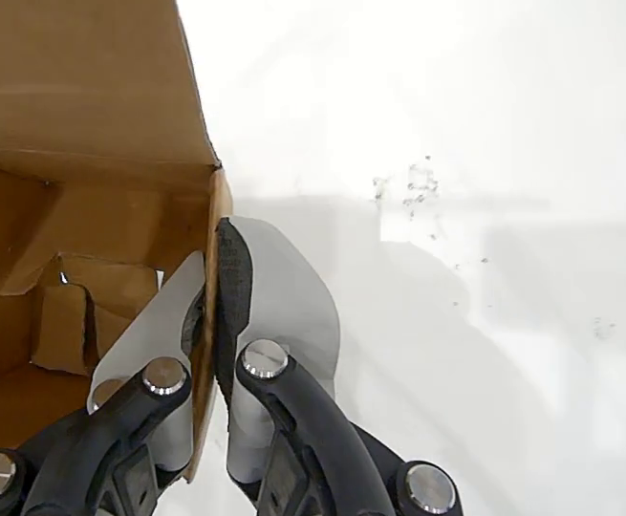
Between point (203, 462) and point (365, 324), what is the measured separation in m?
0.099

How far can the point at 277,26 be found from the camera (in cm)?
21.2

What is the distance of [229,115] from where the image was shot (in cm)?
21.7

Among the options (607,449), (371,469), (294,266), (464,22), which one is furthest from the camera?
(464,22)

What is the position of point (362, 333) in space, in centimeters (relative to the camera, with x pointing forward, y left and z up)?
(19.0, -1.6, -3.2)

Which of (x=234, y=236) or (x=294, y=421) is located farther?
(x=234, y=236)

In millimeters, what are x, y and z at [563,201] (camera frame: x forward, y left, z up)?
(173, -83, 18)

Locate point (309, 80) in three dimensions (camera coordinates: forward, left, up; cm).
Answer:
(20.5, 0.5, 7.7)

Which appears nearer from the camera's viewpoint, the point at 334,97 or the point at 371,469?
the point at 371,469

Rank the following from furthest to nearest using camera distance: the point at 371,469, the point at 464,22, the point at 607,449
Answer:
the point at 464,22, the point at 607,449, the point at 371,469

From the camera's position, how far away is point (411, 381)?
0.183 metres

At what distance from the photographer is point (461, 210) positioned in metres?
0.183

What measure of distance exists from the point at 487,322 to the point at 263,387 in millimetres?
117

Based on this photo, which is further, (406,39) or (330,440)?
(406,39)

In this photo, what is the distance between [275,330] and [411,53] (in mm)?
143

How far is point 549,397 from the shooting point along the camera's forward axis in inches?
6.68

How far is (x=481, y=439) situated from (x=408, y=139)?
0.113m

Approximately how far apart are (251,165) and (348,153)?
0.149 ft

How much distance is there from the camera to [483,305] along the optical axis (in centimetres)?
17.8

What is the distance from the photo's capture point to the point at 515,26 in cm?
18.1

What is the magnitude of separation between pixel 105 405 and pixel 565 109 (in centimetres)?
17.6

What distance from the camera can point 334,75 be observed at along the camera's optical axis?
202 millimetres

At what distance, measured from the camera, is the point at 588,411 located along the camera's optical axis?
6.53 inches
